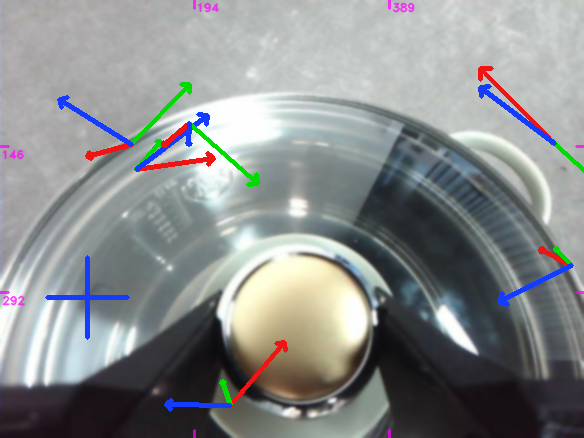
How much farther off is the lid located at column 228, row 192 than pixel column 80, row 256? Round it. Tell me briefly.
Around 3 cm deeper.

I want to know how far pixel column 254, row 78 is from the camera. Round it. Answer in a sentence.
I'd say 38 cm.

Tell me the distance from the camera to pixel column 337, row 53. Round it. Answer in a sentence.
Pixel column 337, row 53 sits about 40 cm away.

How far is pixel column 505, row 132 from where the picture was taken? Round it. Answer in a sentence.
It's 37 cm away.

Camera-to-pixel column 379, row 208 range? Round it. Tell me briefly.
Looks like 23 cm.

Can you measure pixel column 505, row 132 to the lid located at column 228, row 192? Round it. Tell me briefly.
About 28 cm, straight-line.

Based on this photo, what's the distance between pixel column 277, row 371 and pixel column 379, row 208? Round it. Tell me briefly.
Straight line: 13 cm.

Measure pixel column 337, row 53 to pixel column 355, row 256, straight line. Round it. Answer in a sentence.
I get 29 cm.

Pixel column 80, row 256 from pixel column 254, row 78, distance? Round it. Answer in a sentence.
My estimate is 25 cm.

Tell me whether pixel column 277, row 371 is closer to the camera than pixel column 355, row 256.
yep

